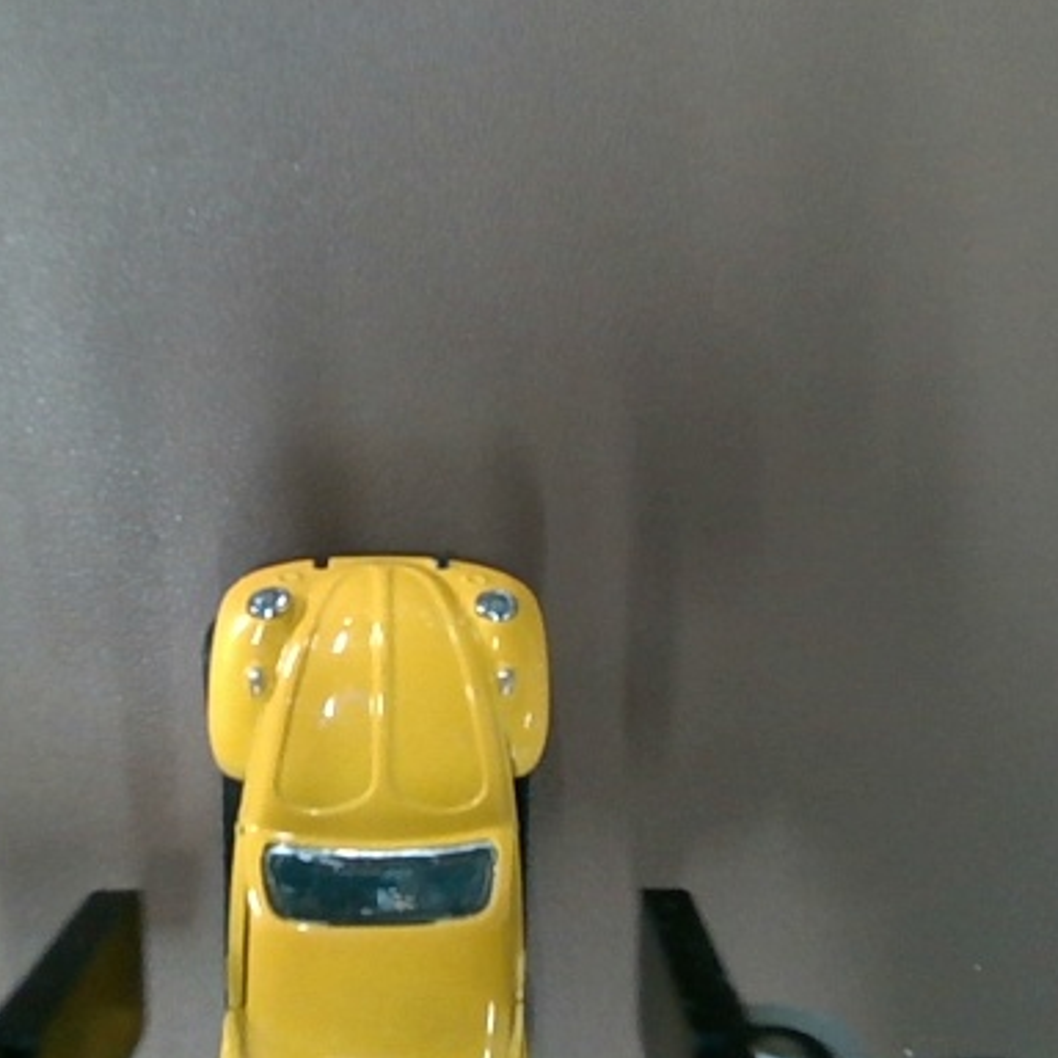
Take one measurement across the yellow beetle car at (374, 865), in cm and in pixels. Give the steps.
Physical span ≈ 3.6 cm
Edges: (230, 865), (522, 865)
Span in the image = 522 − 230 = 292 px
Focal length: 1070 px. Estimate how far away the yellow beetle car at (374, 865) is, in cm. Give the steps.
Distance = focal length × physical span ÷ span in the image = 1070 × 3.6 ÷ 292 = 13.2 cm
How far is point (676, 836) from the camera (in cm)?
17.1
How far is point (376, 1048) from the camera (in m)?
0.130
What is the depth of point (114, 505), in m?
0.156
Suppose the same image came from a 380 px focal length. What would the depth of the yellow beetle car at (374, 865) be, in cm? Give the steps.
Distance = focal length × physical span ÷ span in the image = 380 × 3.6 ÷ 292 = 4.7 cm
